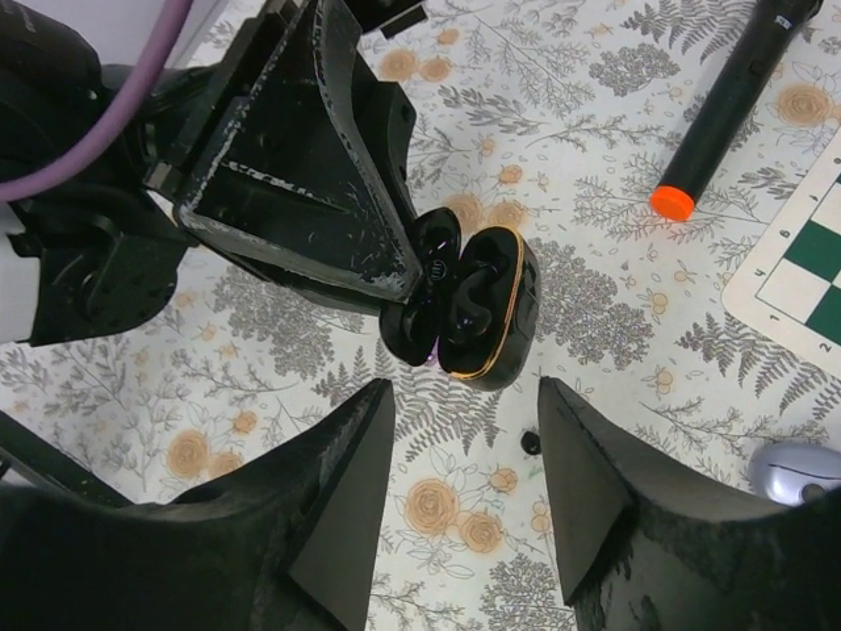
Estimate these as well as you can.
Question: A caption banner slides in from one edge of the photo. From which edge, bottom or top, must it come to cover the black microphone before the tiny black earbud at column 468, row 312?
Answer: Top

Question: Sweeping across the image from its left edge, which of the black microphone or the tiny black earbud at column 468, row 312 would the gripper draw level with first?
Answer: The tiny black earbud

Question: From the camera's view, the space between the black microphone and the tiny black earbud at column 468, row 312 lies on which side of the tiny black earbud at column 468, row 312, right or left?
Answer: Right

Question: Subtracting the camera distance of the tiny black earbud at column 468, row 312 from that of the black microphone, is the result negative or positive?
Answer: Positive

